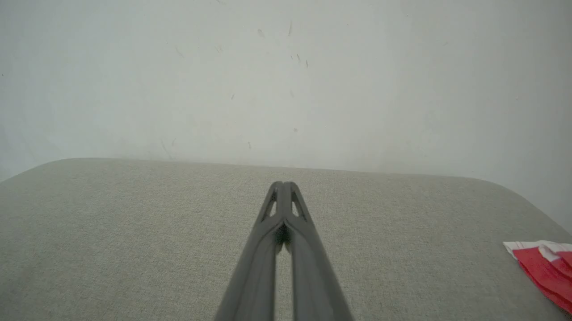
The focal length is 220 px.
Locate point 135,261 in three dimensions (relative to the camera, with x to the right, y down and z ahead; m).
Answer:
(-0.162, 0.112, 0.238)

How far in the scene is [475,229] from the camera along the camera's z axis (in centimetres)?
28.5

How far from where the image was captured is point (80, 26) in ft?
1.694

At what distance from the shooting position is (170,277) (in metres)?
0.221

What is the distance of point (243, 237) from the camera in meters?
0.267

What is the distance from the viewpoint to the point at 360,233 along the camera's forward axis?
0.274 m

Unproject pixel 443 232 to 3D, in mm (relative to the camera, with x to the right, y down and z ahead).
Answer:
(203, 94, 277)

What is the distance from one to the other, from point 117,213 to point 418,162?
0.612 meters

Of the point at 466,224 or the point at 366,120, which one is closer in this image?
the point at 466,224

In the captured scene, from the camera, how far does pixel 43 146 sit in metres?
0.739

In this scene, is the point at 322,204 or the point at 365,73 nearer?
the point at 322,204

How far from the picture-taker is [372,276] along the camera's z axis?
22.1cm

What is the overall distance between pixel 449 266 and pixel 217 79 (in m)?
0.539

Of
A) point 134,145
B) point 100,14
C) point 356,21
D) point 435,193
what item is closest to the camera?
point 435,193

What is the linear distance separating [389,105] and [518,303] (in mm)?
390

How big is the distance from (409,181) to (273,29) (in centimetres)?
40.2

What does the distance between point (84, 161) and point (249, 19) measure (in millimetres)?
518

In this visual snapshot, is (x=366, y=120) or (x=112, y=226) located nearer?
(x=112, y=226)

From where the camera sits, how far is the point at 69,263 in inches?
9.34

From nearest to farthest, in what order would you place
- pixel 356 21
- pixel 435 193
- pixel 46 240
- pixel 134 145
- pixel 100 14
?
pixel 46 240 → pixel 435 193 → pixel 356 21 → pixel 100 14 → pixel 134 145

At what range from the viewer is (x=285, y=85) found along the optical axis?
1.651 feet

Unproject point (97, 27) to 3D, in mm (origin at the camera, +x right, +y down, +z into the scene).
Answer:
(-451, -319, 513)

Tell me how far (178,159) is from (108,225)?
39.2cm
